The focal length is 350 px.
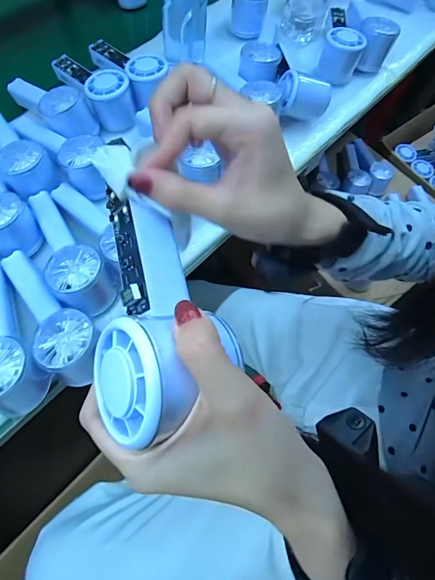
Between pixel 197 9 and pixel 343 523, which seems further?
pixel 197 9

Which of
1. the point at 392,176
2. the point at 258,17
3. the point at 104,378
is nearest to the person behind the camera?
the point at 104,378

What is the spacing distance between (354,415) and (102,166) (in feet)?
0.717

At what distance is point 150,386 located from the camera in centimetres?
15.4

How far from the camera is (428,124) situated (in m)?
0.990

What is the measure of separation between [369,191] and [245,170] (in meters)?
0.693

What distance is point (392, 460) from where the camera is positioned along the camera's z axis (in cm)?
35.8

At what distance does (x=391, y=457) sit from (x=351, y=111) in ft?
1.452

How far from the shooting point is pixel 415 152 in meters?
0.920

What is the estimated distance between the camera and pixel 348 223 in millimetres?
250

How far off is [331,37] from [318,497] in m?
0.548

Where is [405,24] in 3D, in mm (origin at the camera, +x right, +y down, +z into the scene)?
(332, -473, 582)

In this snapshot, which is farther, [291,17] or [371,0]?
[371,0]

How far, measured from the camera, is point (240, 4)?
0.491m

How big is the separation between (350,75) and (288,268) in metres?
0.415

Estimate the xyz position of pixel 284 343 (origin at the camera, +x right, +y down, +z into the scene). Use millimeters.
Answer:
(97, 74, 544)

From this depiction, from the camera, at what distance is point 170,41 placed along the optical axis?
1.565 ft

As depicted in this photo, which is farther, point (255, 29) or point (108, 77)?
point (255, 29)

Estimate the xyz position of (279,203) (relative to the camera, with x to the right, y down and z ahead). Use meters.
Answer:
(0.036, -0.053, 0.206)

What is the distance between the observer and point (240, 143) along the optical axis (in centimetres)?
18.3

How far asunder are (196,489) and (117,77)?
0.443 metres

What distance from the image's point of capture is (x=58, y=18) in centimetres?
62.3

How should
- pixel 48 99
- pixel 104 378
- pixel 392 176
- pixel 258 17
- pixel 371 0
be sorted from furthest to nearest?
pixel 392 176
pixel 371 0
pixel 258 17
pixel 48 99
pixel 104 378
